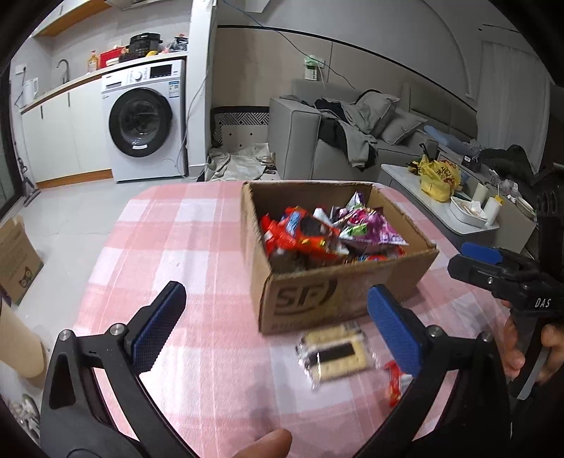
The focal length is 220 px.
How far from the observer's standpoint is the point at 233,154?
2.157 metres

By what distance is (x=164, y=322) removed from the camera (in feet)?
0.282

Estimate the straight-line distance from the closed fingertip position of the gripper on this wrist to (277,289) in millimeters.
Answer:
78

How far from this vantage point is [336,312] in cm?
26.1

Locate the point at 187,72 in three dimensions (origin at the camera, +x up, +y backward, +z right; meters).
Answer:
(1.129, -1.242, -0.658)

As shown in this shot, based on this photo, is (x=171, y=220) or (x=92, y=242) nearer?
(x=171, y=220)

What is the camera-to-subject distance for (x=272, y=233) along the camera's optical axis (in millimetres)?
264

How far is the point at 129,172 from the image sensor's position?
162.5cm

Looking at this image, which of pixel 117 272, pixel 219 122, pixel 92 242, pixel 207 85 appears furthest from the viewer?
pixel 219 122

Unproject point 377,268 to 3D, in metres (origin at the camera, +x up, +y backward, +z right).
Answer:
(-0.050, -0.219, 0.115)

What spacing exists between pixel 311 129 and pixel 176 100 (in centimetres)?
104.4

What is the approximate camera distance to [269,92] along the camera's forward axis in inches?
85.79

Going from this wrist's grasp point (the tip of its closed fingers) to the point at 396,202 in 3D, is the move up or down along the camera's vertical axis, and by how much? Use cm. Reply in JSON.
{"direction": "up", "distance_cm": 10.2}

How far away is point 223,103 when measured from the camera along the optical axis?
85.03 inches

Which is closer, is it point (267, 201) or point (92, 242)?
point (267, 201)

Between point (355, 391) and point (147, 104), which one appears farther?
point (147, 104)

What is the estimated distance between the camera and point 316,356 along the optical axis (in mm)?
234

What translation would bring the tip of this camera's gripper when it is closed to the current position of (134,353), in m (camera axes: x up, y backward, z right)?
(-0.015, 0.072, -0.053)

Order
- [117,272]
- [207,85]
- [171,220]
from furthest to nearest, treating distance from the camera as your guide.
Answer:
[207,85]
[171,220]
[117,272]

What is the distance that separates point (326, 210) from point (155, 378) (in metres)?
0.382

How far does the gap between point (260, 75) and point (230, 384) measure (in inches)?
103.40

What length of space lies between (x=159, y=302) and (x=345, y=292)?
0.204 meters

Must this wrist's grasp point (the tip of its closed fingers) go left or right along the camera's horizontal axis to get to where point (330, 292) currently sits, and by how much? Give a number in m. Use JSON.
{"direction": "right", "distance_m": 0.063}

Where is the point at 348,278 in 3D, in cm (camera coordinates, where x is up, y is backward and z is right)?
(-5.9, -21.7, 7.9)

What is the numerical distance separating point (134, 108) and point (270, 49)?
5.216ft

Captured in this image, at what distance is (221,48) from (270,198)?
2.438 m

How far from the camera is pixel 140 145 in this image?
1473 mm
